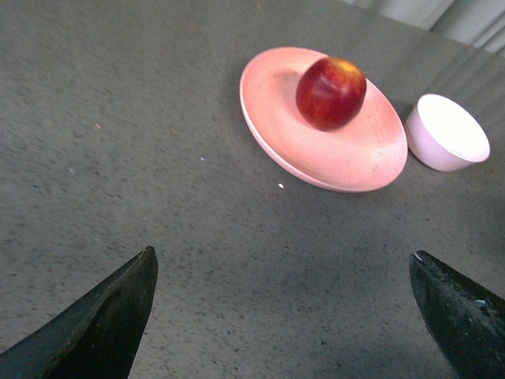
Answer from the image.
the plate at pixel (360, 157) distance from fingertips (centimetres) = 32.1
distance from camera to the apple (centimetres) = 34.3
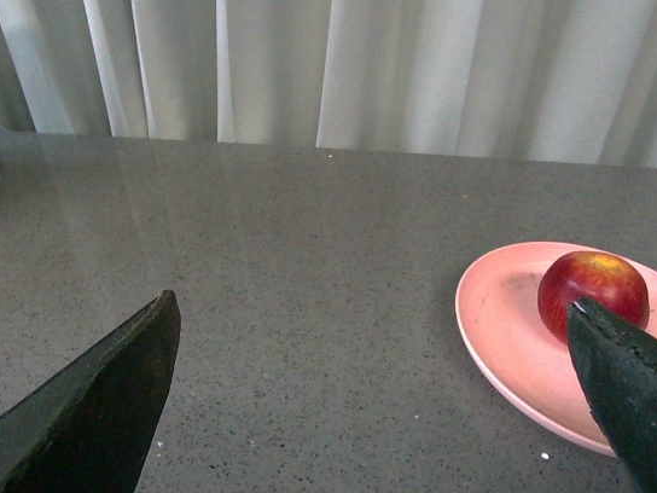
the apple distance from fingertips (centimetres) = 33.7
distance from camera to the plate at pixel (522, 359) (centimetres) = 38.6
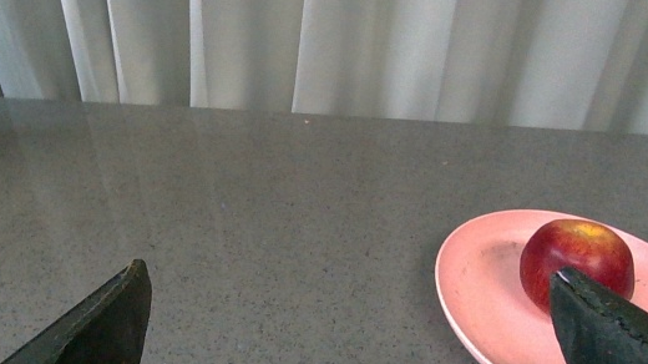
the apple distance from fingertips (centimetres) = 33.7
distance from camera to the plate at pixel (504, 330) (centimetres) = 38.7
